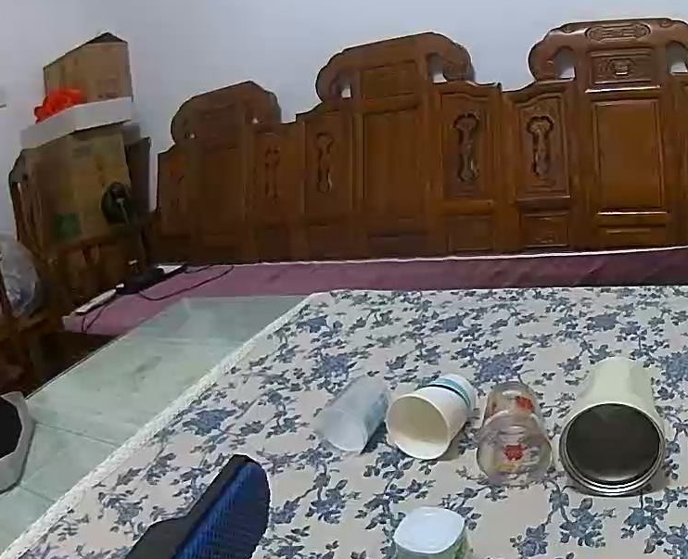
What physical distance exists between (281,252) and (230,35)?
862 millimetres

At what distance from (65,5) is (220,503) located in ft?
10.368

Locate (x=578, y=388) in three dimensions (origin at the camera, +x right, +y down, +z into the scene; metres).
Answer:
(0.264, 0.126, 0.604)

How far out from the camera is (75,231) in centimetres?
205.7

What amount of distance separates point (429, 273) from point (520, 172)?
1.323 ft

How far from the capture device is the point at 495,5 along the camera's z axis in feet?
5.059

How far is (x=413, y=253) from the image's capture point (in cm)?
176.5

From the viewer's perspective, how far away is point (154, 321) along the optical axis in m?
1.218

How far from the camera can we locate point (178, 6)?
2121 millimetres

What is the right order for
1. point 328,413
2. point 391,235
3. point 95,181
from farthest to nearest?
point 95,181 → point 391,235 → point 328,413

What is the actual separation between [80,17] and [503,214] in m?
2.315

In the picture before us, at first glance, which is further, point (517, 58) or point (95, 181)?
point (95, 181)

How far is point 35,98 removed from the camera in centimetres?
237.7

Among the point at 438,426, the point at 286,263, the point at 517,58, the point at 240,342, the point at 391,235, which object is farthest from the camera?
the point at 286,263

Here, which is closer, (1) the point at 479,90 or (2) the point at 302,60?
(1) the point at 479,90

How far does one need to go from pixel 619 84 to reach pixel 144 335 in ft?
4.480

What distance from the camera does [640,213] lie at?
1.397 meters

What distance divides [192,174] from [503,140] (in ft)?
4.051

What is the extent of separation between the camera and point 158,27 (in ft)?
7.227

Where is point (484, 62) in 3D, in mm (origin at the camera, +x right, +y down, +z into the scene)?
(397, -663, 1609)

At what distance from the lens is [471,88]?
1616 mm

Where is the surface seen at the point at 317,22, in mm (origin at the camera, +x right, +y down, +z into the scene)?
(-132, -879, 1846)

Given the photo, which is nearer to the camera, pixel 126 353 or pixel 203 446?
pixel 203 446
